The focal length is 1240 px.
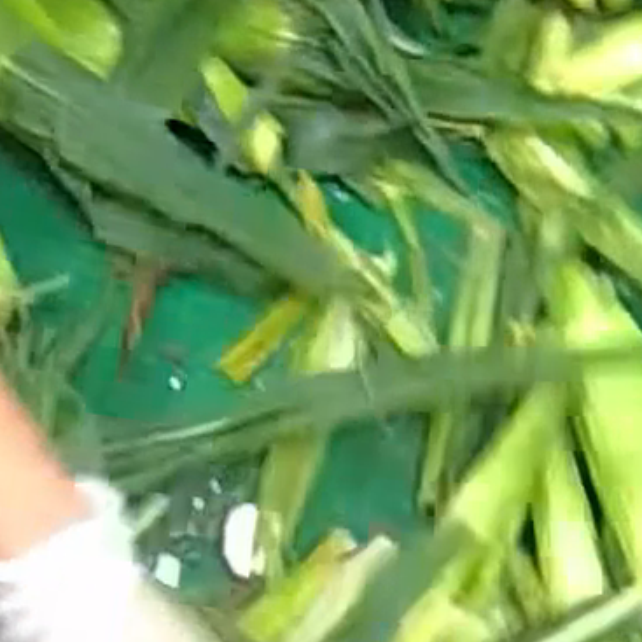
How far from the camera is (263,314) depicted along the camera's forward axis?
2.117 ft

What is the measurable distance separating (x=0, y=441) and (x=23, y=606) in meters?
0.045

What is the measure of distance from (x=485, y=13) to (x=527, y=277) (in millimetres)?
205

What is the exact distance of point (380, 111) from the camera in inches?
27.43

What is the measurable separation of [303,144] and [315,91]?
53mm

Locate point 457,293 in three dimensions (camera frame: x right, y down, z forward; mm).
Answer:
(73, -15, 666)

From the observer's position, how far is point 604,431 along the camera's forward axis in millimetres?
545

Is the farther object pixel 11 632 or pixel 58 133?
pixel 58 133

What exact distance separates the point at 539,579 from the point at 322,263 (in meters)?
0.187

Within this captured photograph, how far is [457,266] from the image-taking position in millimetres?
673

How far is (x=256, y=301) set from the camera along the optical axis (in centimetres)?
64.6

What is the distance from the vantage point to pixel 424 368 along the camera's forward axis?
60.6cm

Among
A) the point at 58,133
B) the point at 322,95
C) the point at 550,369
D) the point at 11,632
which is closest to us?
the point at 11,632

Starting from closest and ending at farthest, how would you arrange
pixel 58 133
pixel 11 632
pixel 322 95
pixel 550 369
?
pixel 11 632 < pixel 550 369 < pixel 58 133 < pixel 322 95

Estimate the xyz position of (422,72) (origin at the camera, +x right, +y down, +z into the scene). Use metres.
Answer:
(0.058, -0.141, 0.696)

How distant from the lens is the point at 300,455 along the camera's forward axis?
0.595m

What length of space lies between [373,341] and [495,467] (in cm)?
10.6

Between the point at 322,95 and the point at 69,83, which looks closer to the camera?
the point at 69,83

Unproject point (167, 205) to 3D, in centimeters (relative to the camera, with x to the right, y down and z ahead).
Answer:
(-7.9, -5.9, 63.8)

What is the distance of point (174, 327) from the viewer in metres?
0.649

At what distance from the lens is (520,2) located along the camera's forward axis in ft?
2.484

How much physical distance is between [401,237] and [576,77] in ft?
0.435
